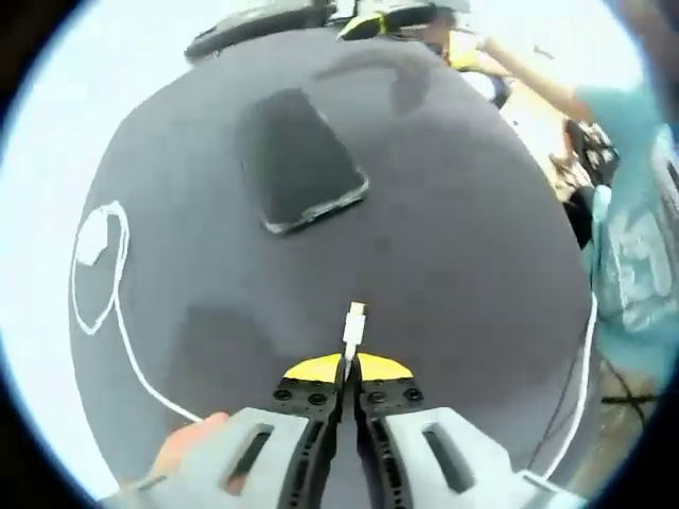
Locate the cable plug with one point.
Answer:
(352,323)

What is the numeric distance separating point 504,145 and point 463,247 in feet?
0.485

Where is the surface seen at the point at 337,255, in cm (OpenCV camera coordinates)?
(-0.4, -0.1, 14.1)

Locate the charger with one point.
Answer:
[94,239]

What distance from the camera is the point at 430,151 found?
167 millimetres

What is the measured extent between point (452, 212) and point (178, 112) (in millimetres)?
382

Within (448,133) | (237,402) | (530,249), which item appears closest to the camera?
(237,402)

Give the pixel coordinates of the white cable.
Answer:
(126, 340)

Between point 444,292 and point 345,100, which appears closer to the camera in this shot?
point 444,292

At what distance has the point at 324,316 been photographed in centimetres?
13.0

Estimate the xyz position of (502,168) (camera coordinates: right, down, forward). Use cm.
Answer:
(15.1, -8.4, 16.4)

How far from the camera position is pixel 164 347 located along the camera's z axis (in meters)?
0.122

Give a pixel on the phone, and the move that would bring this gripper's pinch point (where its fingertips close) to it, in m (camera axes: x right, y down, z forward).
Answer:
[300, 158], offset (-0.030, -0.124, 0.033)

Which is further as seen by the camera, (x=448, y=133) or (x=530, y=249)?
(x=448, y=133)

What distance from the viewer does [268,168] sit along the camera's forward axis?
0.157 m

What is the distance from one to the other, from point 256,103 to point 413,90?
0.181 m

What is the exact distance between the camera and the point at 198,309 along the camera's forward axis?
0.131m

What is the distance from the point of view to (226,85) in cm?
22.5

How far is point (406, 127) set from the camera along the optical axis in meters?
0.177

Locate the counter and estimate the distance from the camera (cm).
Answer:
[456, 266], 13.6 cm

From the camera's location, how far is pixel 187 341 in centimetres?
12.4

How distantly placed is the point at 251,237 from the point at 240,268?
0.077 ft
